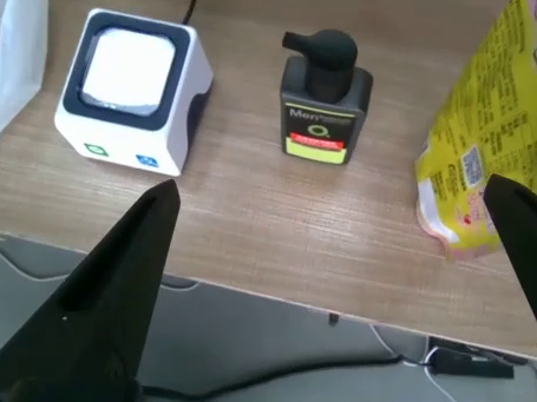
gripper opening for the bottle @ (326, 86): 63 mm
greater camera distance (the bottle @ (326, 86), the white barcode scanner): The white barcode scanner
